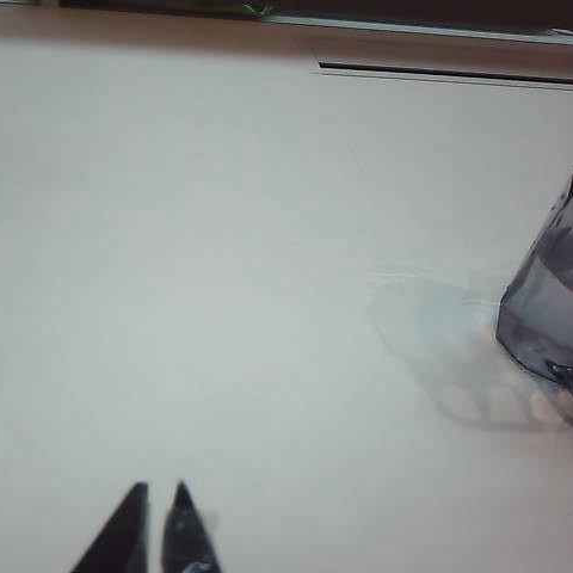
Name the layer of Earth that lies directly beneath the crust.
The mantle

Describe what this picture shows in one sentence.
A mostly bare white surface is seen from above, with two dark pointed gripper tips at the bottom and a see-through, bluish-grey container at the right edge casting a patterned shadow.

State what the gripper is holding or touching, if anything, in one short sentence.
The gripper does not appear to be holding anything.

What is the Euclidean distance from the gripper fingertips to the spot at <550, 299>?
268 mm

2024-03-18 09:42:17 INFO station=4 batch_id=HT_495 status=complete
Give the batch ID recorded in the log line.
HT_495

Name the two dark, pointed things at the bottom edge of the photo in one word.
Gripper

